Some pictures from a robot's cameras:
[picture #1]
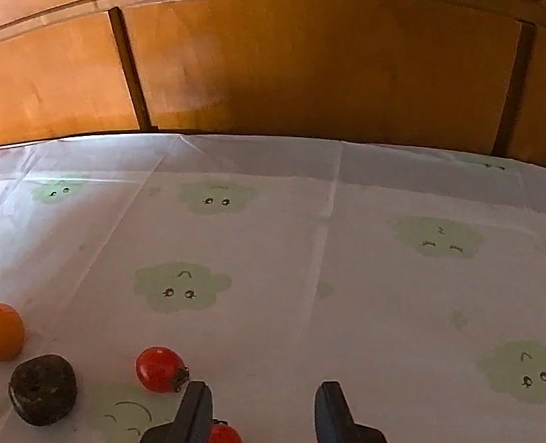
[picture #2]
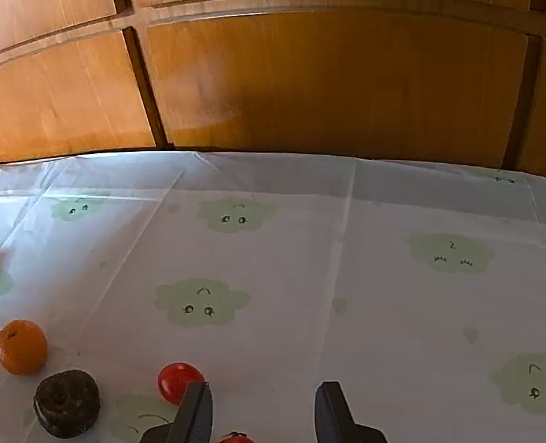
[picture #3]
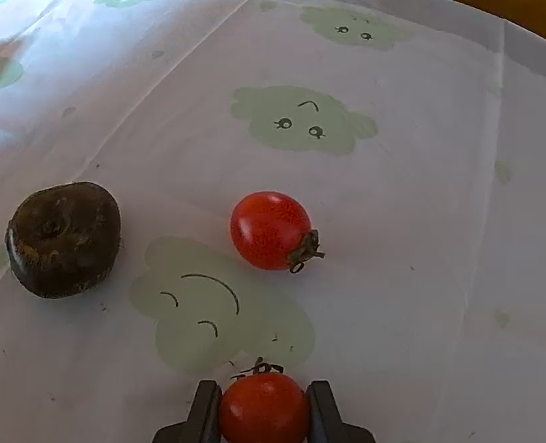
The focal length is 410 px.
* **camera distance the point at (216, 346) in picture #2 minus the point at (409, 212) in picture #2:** -8.1 cm
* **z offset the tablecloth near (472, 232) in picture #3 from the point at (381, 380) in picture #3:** 3.1 cm
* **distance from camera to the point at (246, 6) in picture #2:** 34.0 cm
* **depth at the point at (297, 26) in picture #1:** 34.2 cm
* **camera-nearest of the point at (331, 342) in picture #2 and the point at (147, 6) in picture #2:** the point at (331, 342) in picture #2
